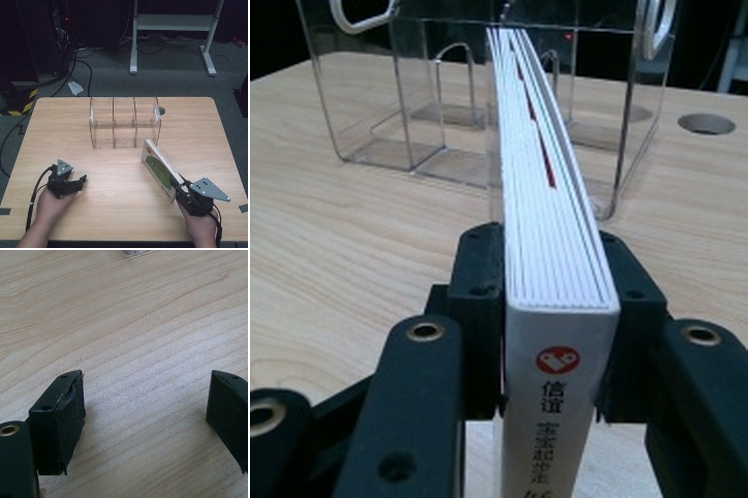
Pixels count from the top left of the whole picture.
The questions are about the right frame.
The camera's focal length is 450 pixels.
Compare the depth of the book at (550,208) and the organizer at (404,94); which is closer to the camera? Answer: the book
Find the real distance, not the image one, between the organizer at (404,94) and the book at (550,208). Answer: 10.2 inches
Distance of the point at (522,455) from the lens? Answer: 3.5 inches
